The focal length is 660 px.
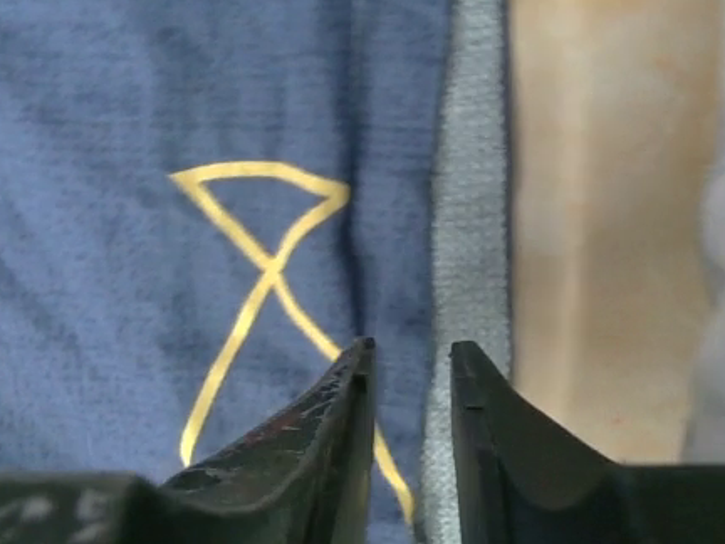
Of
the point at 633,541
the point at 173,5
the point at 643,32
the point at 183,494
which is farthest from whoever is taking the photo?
the point at 173,5

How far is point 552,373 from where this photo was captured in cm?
15.8

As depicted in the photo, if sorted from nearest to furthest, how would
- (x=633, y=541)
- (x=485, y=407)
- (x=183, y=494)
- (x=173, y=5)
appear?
(x=633, y=541), (x=183, y=494), (x=485, y=407), (x=173, y=5)

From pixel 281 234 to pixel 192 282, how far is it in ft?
0.096

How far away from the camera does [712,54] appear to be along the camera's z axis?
128 mm

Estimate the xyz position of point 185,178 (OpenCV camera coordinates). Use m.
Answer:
(-0.043, -0.023, 0.167)

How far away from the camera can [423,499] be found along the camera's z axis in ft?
0.572

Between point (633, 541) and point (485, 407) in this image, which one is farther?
point (485, 407)

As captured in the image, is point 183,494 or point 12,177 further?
point 12,177

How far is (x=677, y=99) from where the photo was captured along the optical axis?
132 millimetres

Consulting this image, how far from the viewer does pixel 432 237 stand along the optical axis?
0.511 ft

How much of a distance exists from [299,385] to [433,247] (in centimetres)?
5.0

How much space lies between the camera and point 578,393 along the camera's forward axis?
157mm

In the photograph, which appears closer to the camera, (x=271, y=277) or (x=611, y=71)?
(x=611, y=71)

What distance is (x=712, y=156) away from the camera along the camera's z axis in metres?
0.133

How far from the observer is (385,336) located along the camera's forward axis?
0.164 meters

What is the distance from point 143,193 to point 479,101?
8.7cm

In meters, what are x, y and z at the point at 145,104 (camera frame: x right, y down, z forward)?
(-0.052, -0.040, 0.164)

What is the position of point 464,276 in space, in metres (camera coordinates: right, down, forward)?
(0.024, 0.001, 0.156)

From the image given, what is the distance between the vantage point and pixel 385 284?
0.526ft

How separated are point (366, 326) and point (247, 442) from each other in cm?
7.6

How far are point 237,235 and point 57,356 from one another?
6.6cm
